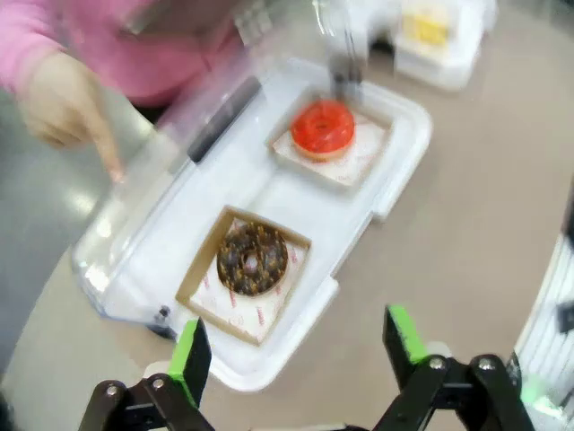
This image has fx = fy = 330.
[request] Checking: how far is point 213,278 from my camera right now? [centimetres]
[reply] 42.2 cm
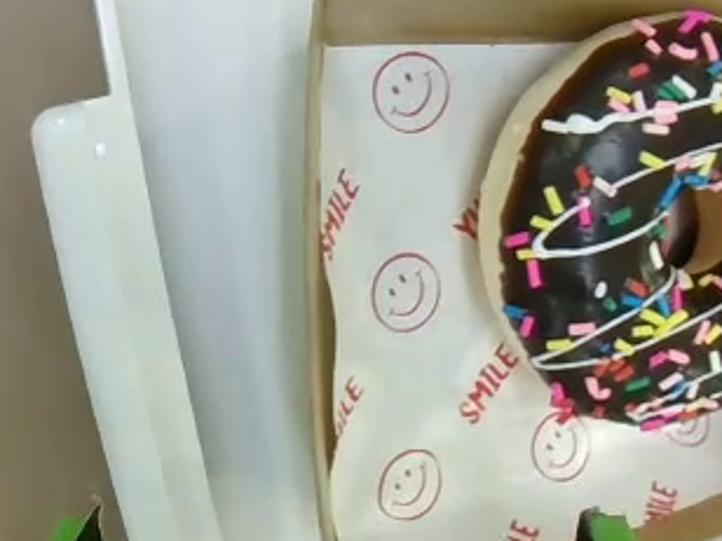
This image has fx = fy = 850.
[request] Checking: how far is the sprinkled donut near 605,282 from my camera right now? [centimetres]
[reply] 16.7 cm
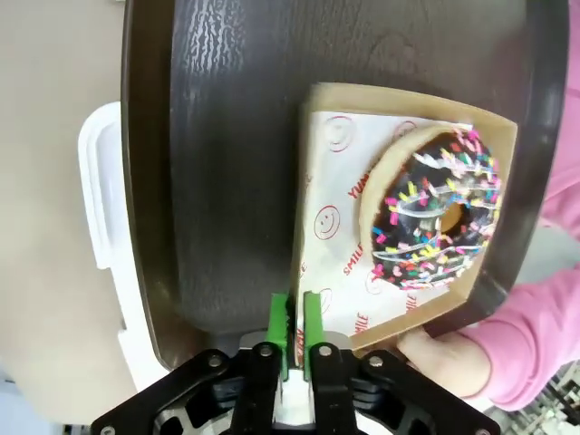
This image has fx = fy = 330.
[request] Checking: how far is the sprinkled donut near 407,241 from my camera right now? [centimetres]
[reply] 14.9 cm
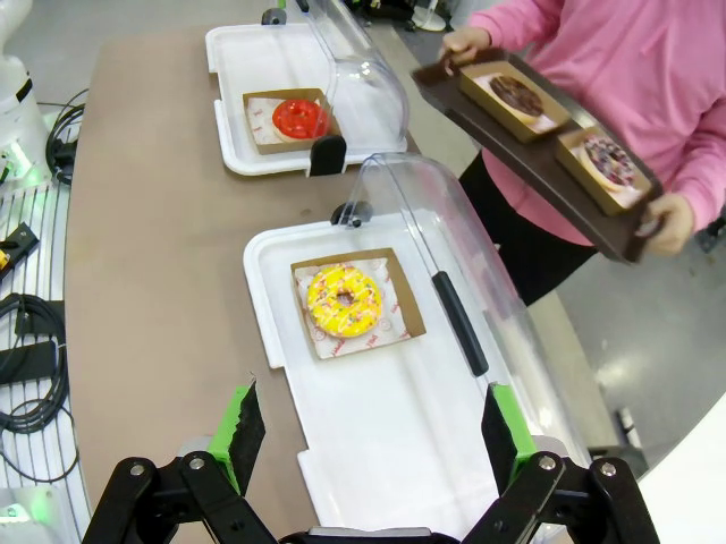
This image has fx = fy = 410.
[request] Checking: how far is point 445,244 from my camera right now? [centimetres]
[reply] 37.9 cm
